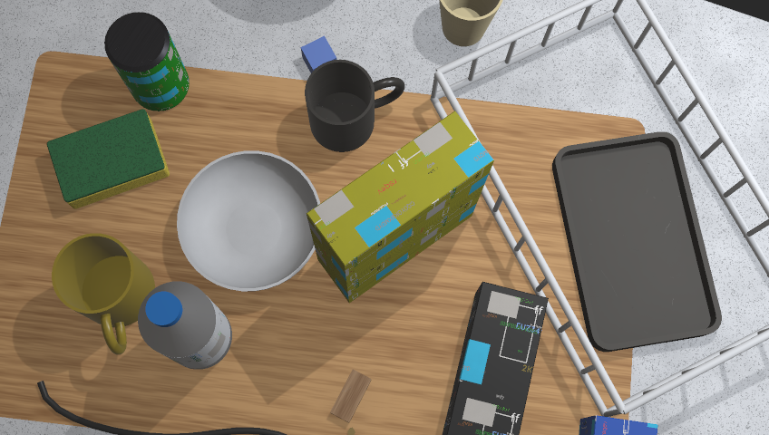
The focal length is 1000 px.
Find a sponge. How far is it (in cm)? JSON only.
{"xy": [108, 159], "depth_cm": 107.3}
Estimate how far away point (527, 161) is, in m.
1.114
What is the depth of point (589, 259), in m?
1.085
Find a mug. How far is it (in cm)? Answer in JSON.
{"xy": [101, 283], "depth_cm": 107.0}
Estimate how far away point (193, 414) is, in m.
1.042
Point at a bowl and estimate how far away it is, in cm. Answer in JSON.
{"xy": [248, 220], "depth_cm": 108.9}
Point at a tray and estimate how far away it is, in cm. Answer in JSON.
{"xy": [635, 242], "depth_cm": 109.0}
